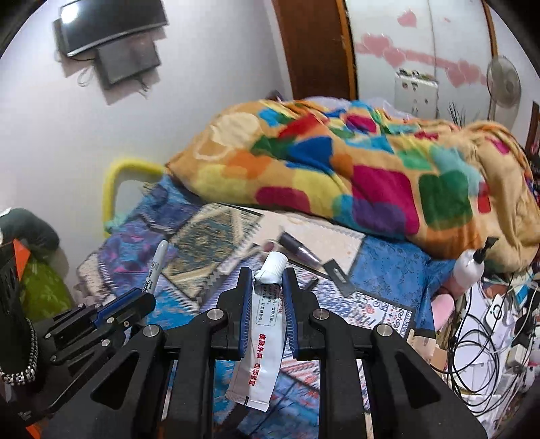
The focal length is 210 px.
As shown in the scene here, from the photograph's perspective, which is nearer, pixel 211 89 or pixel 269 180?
pixel 269 180

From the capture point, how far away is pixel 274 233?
0.425 meters

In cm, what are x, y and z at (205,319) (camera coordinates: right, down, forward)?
(-2.3, 3.7, 7.2)

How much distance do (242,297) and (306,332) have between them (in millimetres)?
35

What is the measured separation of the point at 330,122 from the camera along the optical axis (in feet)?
2.378

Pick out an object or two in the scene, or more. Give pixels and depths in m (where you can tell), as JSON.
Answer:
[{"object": "pump bottle", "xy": [469, 266]}, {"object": "white ointment tube", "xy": [266, 317], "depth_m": 0.116}]

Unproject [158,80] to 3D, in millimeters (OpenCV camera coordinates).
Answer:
(-705, -954, 1018)

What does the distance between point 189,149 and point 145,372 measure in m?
0.785

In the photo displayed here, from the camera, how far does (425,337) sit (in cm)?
22.7

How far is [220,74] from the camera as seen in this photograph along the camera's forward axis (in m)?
1.460

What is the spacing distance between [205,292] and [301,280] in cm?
17.7

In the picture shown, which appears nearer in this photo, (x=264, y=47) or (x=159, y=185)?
(x=159, y=185)

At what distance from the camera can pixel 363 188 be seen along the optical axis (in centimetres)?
40.5

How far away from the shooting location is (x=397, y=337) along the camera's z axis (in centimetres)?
5.5

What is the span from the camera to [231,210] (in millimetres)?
514

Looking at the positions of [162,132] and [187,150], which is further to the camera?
[162,132]

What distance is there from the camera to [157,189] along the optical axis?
686 mm

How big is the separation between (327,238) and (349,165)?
0.590ft
